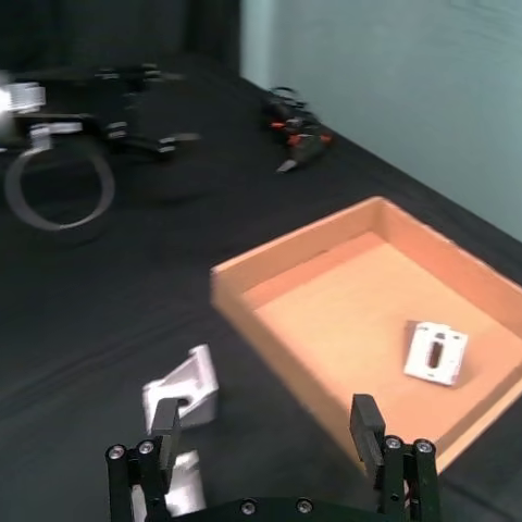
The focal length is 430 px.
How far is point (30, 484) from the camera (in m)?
0.249
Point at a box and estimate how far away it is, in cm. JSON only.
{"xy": [326, 299], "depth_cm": 37.5}
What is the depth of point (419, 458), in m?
0.129
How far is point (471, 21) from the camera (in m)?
0.671
